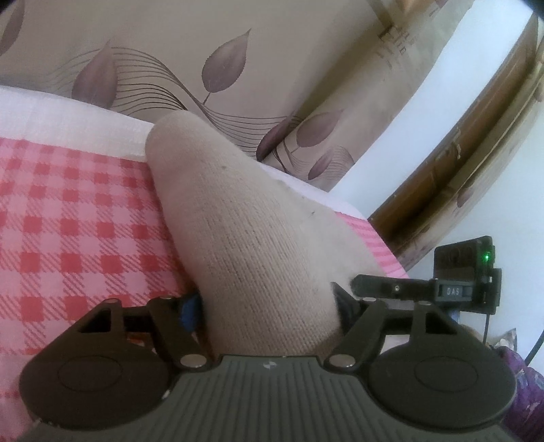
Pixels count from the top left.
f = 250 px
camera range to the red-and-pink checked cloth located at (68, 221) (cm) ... 11.7
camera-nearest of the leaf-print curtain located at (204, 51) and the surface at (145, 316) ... surface at (145, 316)
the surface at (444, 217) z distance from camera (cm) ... 107.5
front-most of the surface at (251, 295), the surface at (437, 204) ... surface at (251, 295)
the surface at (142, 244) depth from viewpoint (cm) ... 14.9
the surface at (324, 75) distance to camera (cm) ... 33.4
